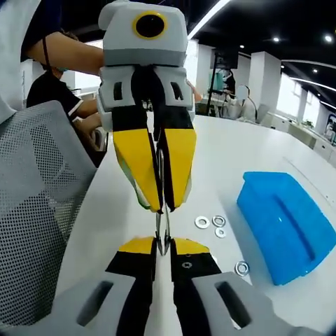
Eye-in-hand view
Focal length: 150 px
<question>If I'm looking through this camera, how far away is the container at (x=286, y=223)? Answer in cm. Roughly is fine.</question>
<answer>Close to 17 centimetres.</answer>
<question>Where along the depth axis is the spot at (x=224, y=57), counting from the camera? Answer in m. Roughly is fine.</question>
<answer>1.44 metres, roughly.</answer>
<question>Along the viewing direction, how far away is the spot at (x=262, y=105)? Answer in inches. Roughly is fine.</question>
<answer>I'd say 79 inches.</answer>
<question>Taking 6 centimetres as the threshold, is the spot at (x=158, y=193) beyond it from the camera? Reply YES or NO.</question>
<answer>YES.</answer>
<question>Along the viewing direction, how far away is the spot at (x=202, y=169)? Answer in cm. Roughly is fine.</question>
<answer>I'd say 30 centimetres.</answer>
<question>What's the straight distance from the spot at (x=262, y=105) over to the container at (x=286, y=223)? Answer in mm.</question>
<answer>I get 2595 millimetres.</answer>
